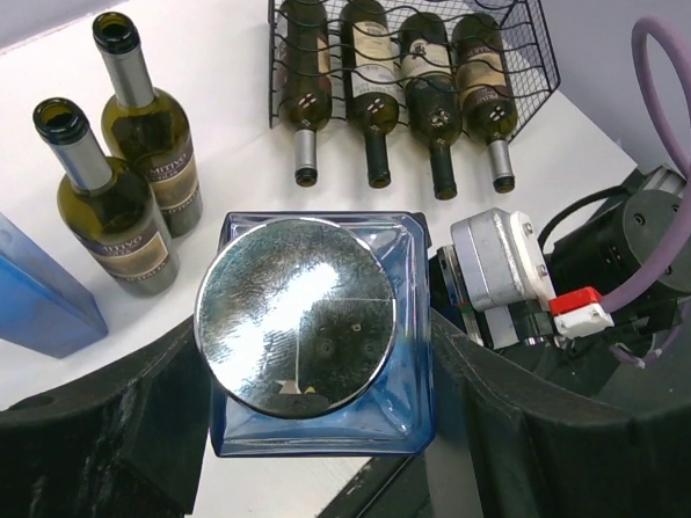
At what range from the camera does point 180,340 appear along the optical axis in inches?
4.26

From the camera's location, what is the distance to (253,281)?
9.9cm

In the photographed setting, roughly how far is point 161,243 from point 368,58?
370 millimetres

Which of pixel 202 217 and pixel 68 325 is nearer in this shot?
pixel 68 325

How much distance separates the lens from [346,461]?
0.510m

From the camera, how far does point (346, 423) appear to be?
0.351ft

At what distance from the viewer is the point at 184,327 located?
11.9 centimetres

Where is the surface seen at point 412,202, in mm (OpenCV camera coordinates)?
(94, -80, 645)

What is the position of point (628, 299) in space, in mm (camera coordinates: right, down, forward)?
(140, 20, 224)

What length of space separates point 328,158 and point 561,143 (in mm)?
395

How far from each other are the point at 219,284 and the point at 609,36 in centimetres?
82.5

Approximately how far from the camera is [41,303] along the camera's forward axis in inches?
13.83

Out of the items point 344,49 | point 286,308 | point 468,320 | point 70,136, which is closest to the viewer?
point 286,308

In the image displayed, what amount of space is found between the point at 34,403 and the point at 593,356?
2.227 ft

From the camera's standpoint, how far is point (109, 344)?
0.498 metres

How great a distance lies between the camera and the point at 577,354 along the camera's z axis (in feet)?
1.976

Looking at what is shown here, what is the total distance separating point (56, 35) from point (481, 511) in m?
0.774

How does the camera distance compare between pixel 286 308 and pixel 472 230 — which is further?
pixel 472 230

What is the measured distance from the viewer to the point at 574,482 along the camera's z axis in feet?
0.186

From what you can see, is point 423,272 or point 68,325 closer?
point 423,272

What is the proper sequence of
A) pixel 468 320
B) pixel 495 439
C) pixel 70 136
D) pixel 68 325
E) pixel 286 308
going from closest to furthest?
pixel 495 439 → pixel 286 308 → pixel 468 320 → pixel 70 136 → pixel 68 325

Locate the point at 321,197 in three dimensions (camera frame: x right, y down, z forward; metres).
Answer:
(-0.032, -0.083, 0.617)

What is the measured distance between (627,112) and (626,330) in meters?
0.597
